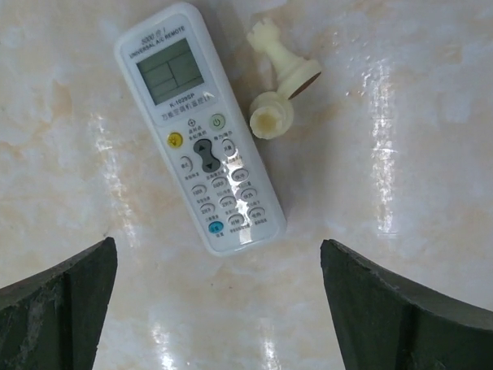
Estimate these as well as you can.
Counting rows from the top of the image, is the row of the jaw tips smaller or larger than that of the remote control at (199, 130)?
larger

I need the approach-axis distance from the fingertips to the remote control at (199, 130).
0.064 m

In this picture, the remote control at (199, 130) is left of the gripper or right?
left

